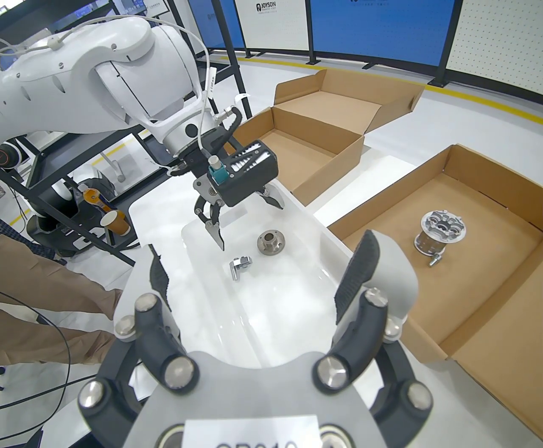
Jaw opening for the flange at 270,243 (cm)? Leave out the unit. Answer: 5.5
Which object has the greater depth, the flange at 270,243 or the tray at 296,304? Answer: flange
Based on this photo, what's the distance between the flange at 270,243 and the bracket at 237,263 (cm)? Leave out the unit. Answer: 7.0
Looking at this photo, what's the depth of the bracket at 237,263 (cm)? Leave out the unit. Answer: 37.7
